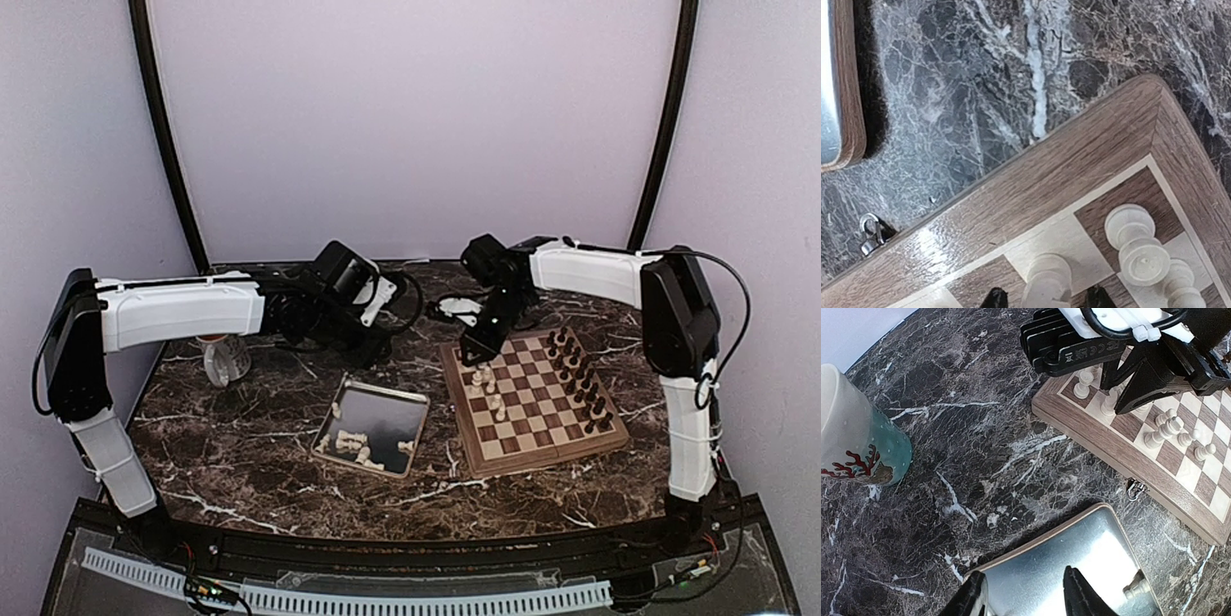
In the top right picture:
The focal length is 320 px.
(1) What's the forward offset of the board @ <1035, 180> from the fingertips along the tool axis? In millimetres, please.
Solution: 32
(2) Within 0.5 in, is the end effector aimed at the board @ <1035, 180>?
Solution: no
